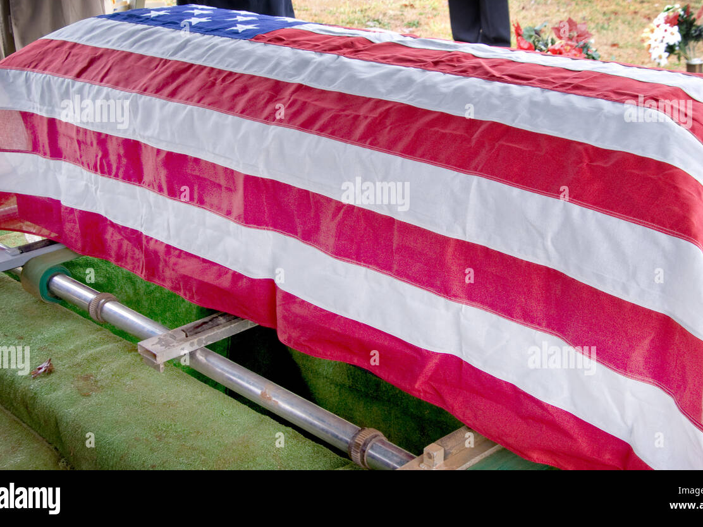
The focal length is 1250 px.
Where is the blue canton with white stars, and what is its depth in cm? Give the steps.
Position in the image: (205, 20)
Edges: (100, 15), (304, 23)
Size in pixels = √((304 - 100)² + (23 - 15)²) = 204 px
Physical size ≈ 73.8 cm
Depth = focal length × physical size / size in pixels = 1250 × 73.8 / 204 = 452.2 cm
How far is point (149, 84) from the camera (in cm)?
413.8
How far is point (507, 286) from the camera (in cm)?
325.8
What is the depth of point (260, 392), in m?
3.65
